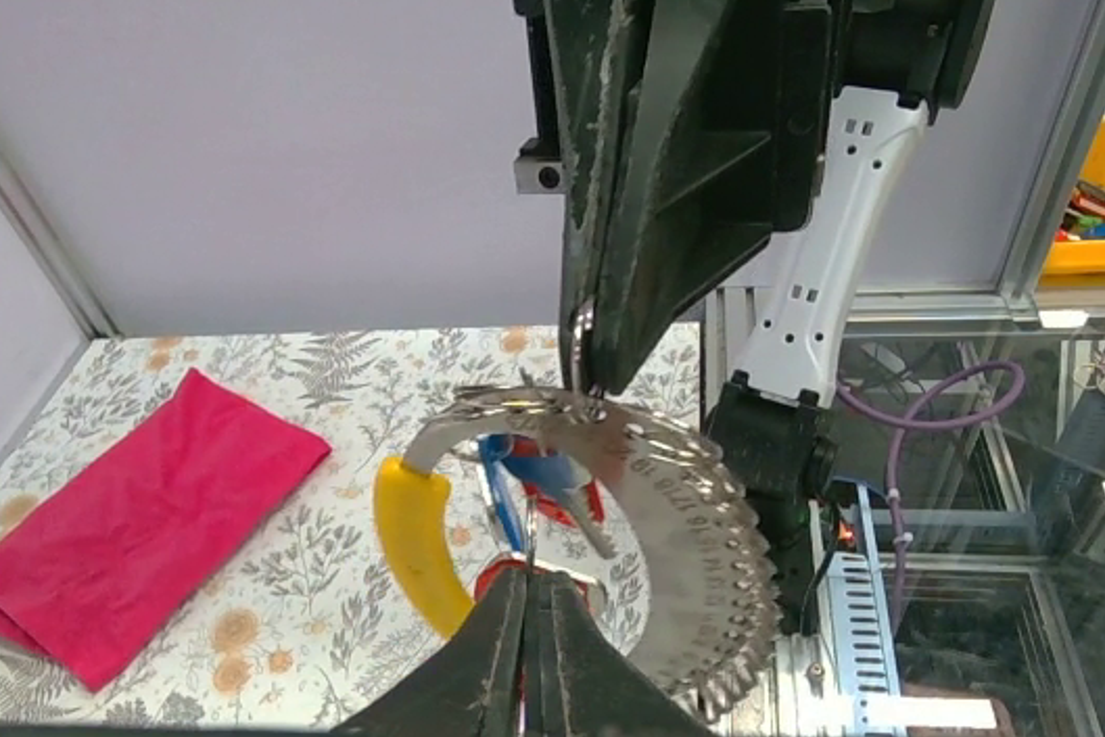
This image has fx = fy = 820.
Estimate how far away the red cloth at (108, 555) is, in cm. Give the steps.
True size ≈ 29.3 cm
Opposite edges: (23, 645), (253, 405)
Size in pixels = √((253 − 23)² + (645 − 405)²) = 332 px
Distance = focal length × true size / size in pixels = 820 × 29.3 / 332 = 72.4 cm
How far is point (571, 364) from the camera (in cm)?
15.0
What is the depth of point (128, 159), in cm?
82.7
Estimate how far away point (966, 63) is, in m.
0.471
